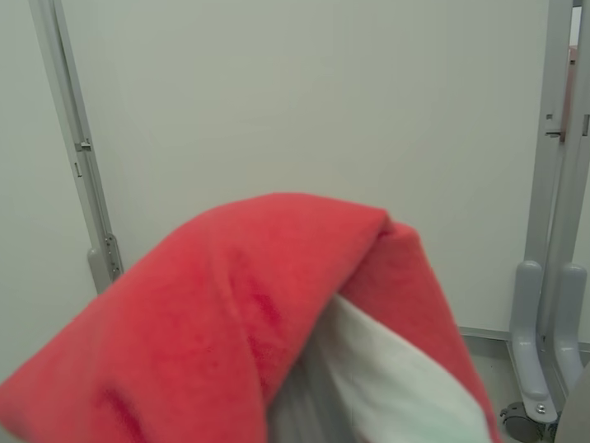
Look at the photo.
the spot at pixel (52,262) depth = 834 mm.
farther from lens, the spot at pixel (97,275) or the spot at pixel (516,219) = The spot at pixel (97,275).
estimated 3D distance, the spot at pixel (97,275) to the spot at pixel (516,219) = 904 mm.
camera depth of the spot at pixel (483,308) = 872 mm.
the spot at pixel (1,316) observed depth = 718 mm.
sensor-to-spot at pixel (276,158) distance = 855 mm.
